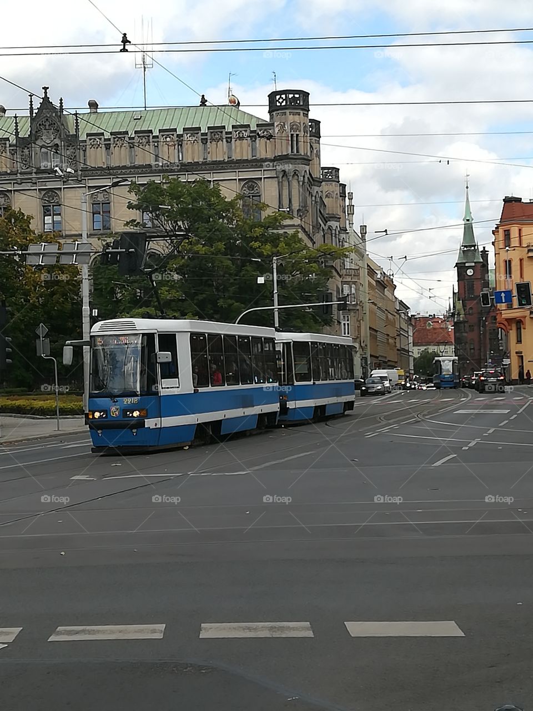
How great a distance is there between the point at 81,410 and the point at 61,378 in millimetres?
23145

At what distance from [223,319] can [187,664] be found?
4845cm

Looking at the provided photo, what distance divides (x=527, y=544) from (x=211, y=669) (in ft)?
17.1

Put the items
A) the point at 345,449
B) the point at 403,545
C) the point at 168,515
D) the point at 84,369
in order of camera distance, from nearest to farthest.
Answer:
the point at 403,545 < the point at 168,515 < the point at 345,449 < the point at 84,369

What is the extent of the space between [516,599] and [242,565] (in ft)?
8.84

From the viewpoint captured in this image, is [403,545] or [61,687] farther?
[403,545]

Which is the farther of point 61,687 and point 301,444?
point 301,444

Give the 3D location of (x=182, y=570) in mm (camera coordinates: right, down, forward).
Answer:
(-780, 1990, 8891)

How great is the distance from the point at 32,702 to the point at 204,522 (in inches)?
262

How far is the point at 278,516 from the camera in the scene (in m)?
12.3

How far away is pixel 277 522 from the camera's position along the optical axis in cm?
1177

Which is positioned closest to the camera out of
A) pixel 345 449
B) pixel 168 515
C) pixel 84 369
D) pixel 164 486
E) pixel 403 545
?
pixel 403 545

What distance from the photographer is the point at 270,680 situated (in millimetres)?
5551

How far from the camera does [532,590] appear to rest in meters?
7.86

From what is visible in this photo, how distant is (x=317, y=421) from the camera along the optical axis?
3541 centimetres

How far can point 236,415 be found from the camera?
2680cm

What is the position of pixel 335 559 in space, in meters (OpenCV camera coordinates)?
(0.67, 1.99, 9.33)

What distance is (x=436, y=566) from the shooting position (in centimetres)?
891

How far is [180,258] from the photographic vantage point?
53.2 meters

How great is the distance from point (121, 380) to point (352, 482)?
828 centimetres

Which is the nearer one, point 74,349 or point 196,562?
point 196,562

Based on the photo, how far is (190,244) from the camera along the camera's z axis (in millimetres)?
53594

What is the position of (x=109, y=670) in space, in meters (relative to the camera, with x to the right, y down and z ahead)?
(-0.95, 1.90, 5.80)
